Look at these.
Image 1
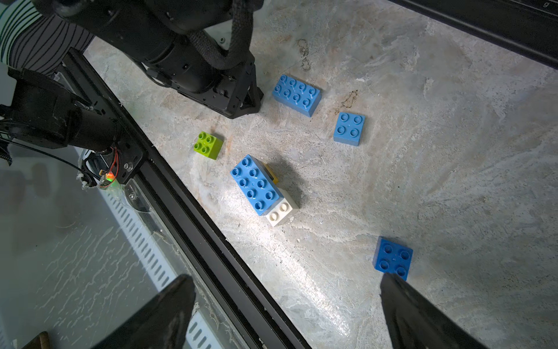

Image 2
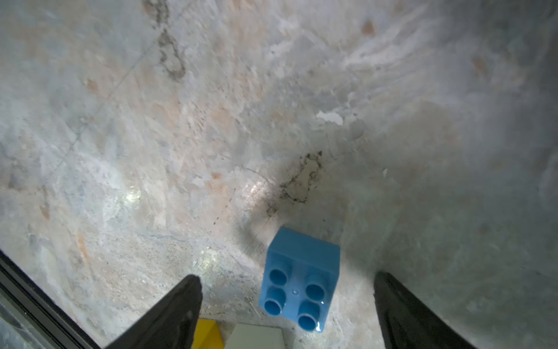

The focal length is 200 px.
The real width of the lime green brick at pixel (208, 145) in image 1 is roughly 3.6cm.
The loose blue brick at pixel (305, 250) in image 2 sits 9.0cm from the camera.
